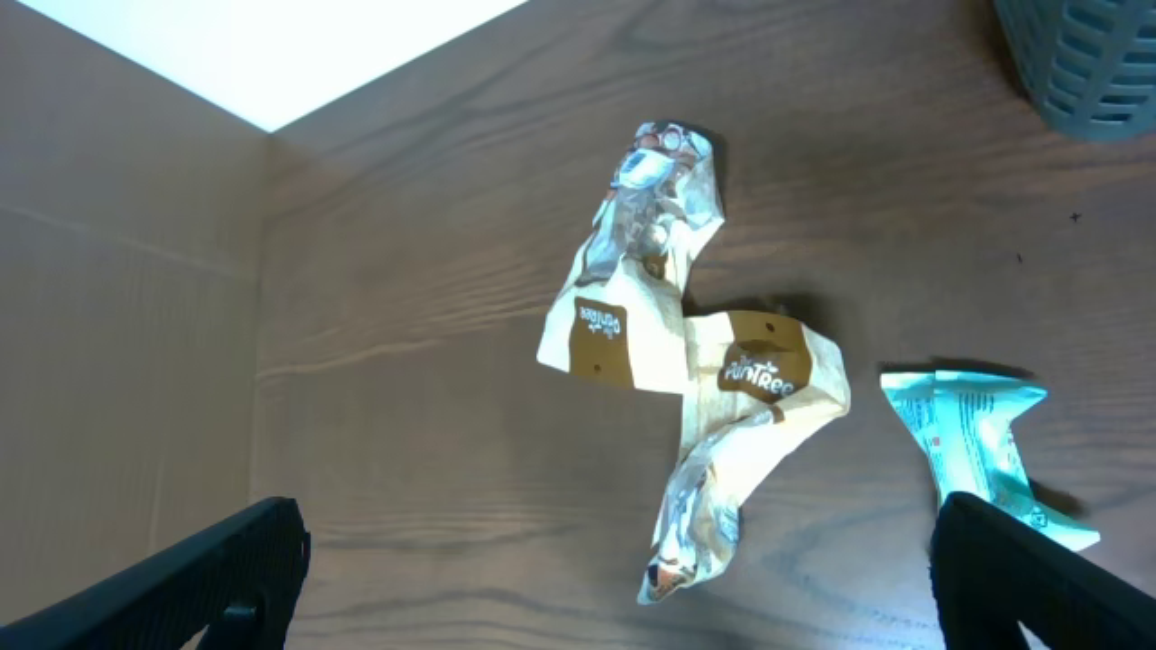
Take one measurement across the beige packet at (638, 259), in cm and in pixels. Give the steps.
Actual size: about 22.0 cm
Opposite edges: (608, 381), (673, 123)
Apparent size = sqrt((673 - 608)^2 + (381 - 123)^2) = 266 px
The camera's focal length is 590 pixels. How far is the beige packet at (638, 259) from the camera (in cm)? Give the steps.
Depth = focal length * actual size / apparent size = 590 * 22.0 / 266 = 48.8 cm
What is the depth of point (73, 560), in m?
0.528
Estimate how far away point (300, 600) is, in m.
0.604
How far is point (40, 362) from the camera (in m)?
0.536
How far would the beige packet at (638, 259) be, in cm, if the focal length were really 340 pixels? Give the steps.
Depth = focal length * actual size / apparent size = 340 * 22.0 / 266 = 28.1 cm
